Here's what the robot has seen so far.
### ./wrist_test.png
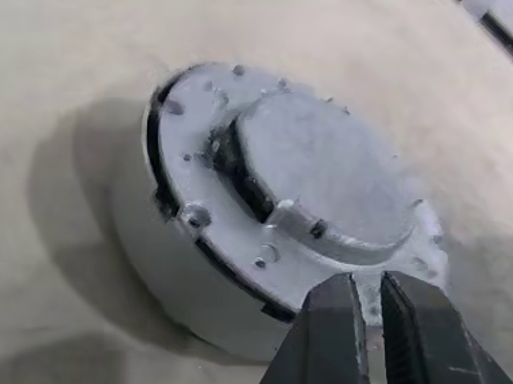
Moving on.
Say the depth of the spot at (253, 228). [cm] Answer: 13.2
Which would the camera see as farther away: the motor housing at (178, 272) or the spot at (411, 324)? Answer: motor housing at (178, 272)
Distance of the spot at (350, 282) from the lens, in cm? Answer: 8.9
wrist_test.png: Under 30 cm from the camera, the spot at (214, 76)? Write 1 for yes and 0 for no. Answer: 1
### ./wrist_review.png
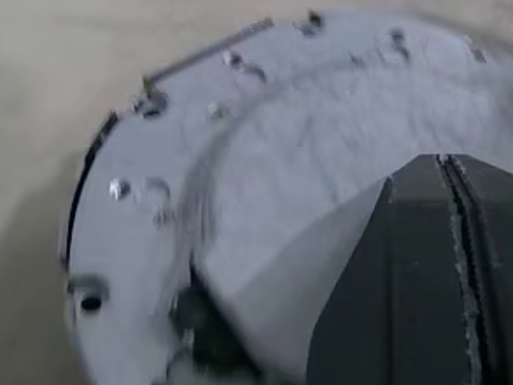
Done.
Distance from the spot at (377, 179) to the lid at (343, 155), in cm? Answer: 0.7
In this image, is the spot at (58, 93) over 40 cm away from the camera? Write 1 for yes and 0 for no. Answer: 0
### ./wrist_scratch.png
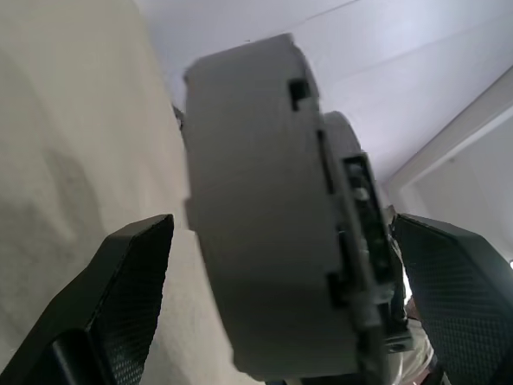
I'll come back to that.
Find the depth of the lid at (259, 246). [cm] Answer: 7.8
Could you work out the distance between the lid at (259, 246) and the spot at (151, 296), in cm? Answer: 3.0
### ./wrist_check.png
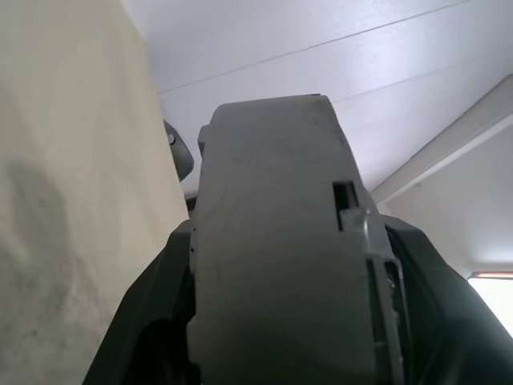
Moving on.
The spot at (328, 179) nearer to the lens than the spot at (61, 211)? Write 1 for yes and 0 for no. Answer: 1
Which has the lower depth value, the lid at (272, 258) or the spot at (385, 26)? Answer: lid at (272, 258)
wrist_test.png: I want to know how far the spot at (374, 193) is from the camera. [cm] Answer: 15.2
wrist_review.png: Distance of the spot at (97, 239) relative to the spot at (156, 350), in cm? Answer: 1.9
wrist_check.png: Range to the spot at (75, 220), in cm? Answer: 21.6
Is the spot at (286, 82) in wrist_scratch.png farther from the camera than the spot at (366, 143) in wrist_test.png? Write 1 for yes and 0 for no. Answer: 0
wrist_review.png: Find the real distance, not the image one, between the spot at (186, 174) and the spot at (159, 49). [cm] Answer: 7.3
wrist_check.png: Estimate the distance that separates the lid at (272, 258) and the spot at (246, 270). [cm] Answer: 0.6
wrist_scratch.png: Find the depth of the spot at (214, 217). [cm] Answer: 8.1
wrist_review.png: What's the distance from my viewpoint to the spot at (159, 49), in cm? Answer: 17.0
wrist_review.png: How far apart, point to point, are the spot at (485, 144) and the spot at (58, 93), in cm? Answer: 9.9
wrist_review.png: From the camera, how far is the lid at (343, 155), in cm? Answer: 10.8
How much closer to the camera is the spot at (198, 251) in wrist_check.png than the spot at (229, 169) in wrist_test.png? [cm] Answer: 7.7
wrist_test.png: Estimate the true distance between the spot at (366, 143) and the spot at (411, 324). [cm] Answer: 10.6
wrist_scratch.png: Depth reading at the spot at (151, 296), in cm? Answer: 8.1
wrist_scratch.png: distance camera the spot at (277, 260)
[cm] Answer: 7.7
